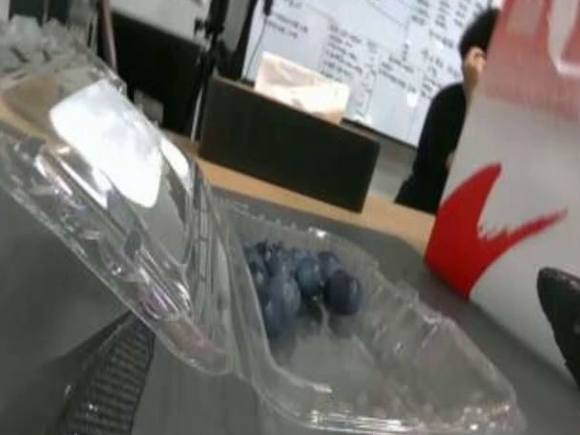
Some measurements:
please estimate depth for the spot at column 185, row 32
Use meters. 2.665 m
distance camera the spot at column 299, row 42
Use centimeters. 272.9 cm
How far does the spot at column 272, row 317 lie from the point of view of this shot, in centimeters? 23.2 cm
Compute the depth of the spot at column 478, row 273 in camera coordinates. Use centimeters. 41.5 cm
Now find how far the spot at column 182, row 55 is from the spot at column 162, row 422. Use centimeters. 257.1 cm
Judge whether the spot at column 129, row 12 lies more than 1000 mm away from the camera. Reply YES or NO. YES
